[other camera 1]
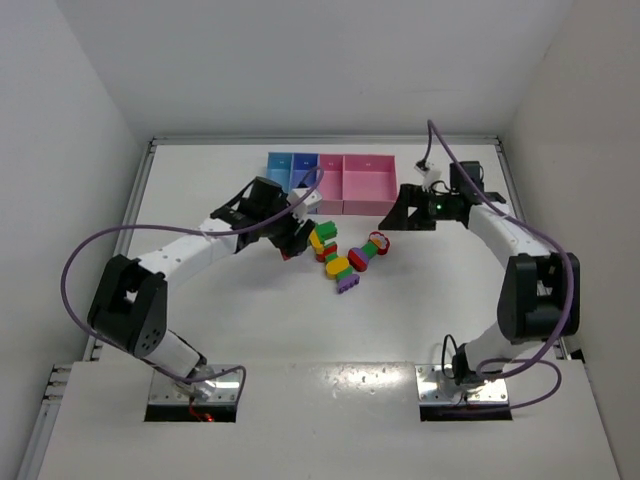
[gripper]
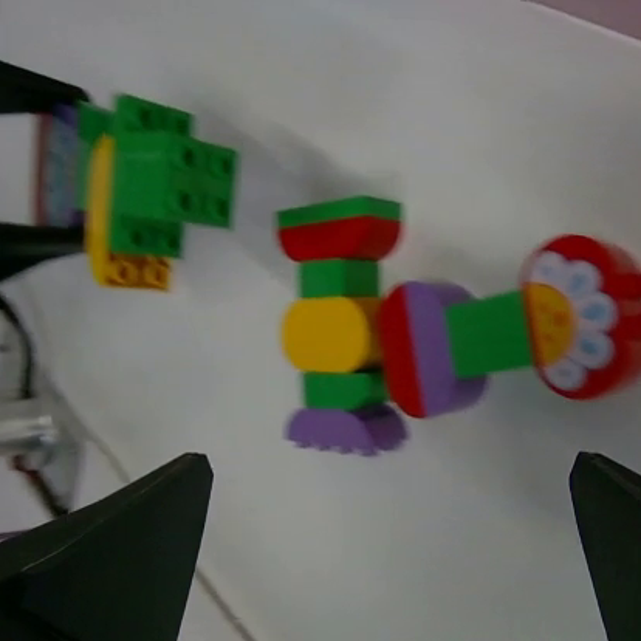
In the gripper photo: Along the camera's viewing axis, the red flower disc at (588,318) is 9 inches out.
